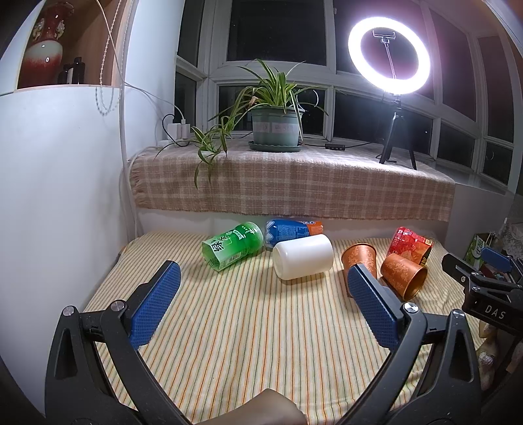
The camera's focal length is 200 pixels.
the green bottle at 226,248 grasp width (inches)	2.3
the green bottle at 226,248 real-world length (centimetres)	12.6
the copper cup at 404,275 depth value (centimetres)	27.8
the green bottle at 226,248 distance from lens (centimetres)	36.2
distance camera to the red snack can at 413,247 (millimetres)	329
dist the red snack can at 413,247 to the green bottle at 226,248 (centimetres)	38.4
